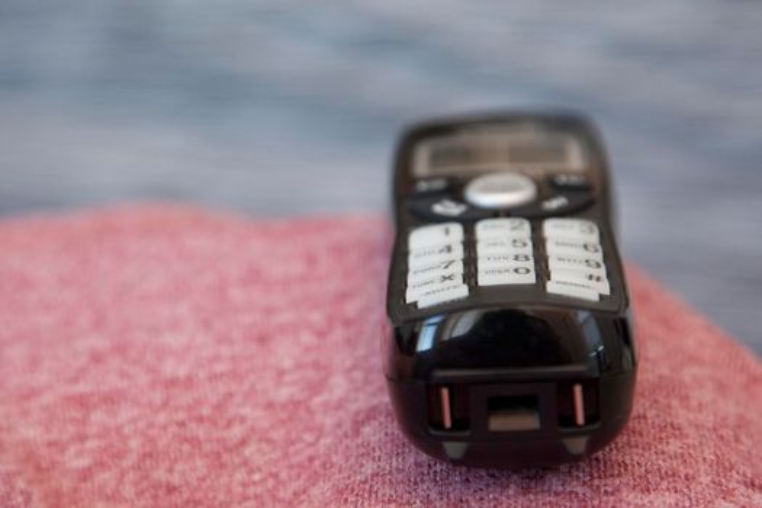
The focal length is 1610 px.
(1) what is distance of the phone keypad at 505,259 to the camera
Solution: The phone keypad at 505,259 sits about 32.4 centimetres away.
(2) Which of the two, the black cordless phone or the phone display screen, is further from the camera?
Solution: The phone display screen is the farther one.
(3) Guess the length of the phone display screen.
Solution: Estimated 4.2 centimetres.
(4) Please report the distance between the lens and the white phone button at 501,190.
Solution: Around 36.0 centimetres.
(5) With the gripper opened to 10 centimetres, will the black cordless phone fit between the fingers?
Solution: Yep
(6) How far would I have to move to get from the black cordless phone at 507,293 to the white phone button at 501,190 in a straight line?
Solution: It's about 5.6 centimetres.
(7) How long is the white phone button at 501,190 in reality?
Solution: I'd put the white phone button at 501,190 at 1.6 centimetres.
